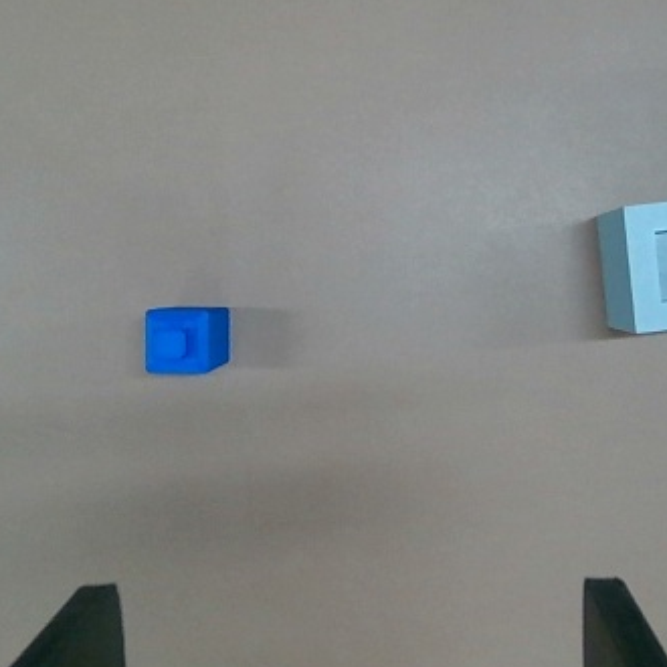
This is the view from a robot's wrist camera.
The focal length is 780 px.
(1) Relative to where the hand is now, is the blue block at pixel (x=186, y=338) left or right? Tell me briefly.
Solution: Going by the photo, left.
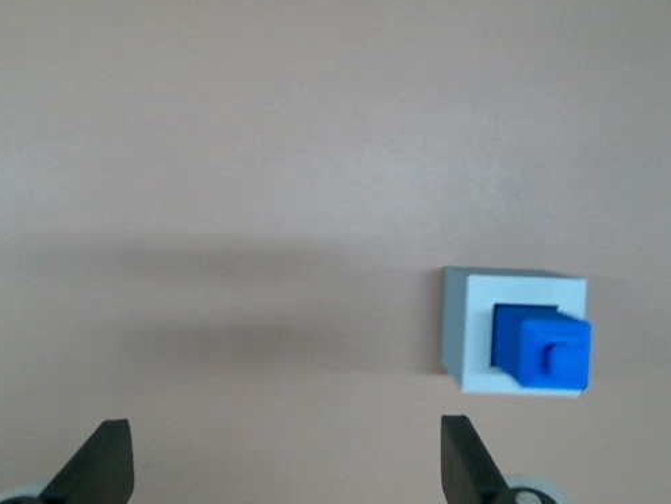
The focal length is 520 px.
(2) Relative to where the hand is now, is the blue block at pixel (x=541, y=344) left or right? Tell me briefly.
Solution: Going by the photo, right.
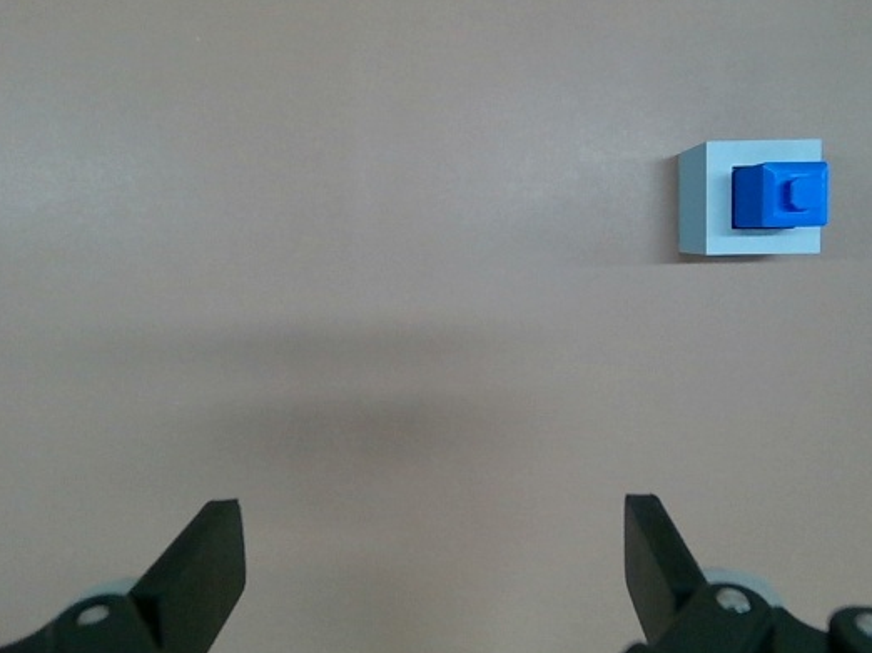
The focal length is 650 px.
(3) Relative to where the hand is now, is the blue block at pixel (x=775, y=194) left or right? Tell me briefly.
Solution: Going by the photo, right.
